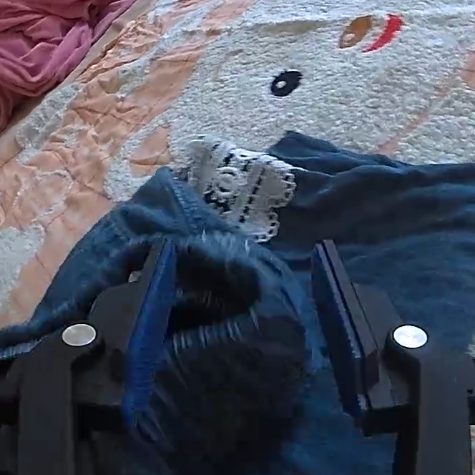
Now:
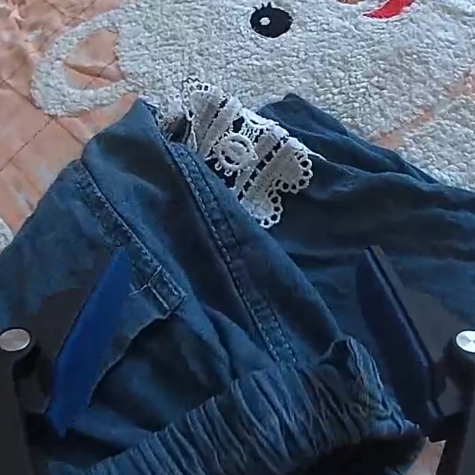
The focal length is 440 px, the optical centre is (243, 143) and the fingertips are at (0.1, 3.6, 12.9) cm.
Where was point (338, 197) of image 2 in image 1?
[321, 200]
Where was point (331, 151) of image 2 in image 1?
[322, 166]
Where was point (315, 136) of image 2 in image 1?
[307, 159]
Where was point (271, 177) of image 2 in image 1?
[264, 197]
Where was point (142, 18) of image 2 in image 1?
[188, 110]
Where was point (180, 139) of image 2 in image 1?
[185, 183]
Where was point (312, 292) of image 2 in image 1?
[297, 291]
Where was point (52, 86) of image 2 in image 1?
[120, 180]
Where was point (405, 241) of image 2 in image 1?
[391, 226]
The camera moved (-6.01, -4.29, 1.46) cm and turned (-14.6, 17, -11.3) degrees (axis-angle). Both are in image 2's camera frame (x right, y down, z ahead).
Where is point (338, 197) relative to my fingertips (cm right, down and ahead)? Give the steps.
Same point in image 1: (321, 200)
Lens distortion: small
With the camera's turn undone = (321, 200) rotated by (14.6, -17, 11.3) degrees = (188, 88)
Shift in x = 188 - 338 = -150 px
Pixels from centre = 188 - 243 = -55 px
Depth = (focal length × move right - pixels from centre × move ahead) / shift = (440 × (-6.01) - (-55) × 1.46) / (-150) = (-2644.4 - (-80.3)) / (-150) = -2564.1 / (-150) = 17.1 cm
Right of the camera = (x - centre x) × depth / focal length = (338 - 243) × 17.1 / 440 = 3.7 cm
Down from the camera = (y - centre y) × depth / focal length = (197 - 143) × 17.1 / 440 = 2.1 cm
Offset = (right, down, depth) - fingertips = (3.7, 2.1, 17.1) - (0.1, 3.6, 12.9) = (3.6, -1.5, 4.2) cm
Between the fingers? no
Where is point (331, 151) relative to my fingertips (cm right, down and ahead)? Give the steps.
Same point in image 1: (322, 166)
Lens distortion: small
With the camera's turn undone = (322, 166) rotated by (14.6, -17, 11.3) degrees = (196, 55)
Shift in x = 196 - 331 = -135 px
Pixels from centre = 196 - 243 = -47 px
Depth = (focal length × move right - pixels from centre × move ahead) / shift = (440 × (-6.01) - (-47) × 1.46) / (-135) = (-2644.4 - (-68.62)) / (-135) = -2575.78 / (-135) = 19.1 cm
Right of the camera = (x - centre x) × depth / focal length = (331 - 243) × 19.1 / 440 = 3.8 cm
Down from the camera = (y - centre y) × depth / focal length = (151 - 143) × 19.1 / 440 = 0.3 cm
Offset = (right, down, depth) - fingertips = (3.8, 0.3, 19.1) - (0.1, 3.6, 12.9) = (3.7, -3.3, 6.2) cm
Between the fingers? no
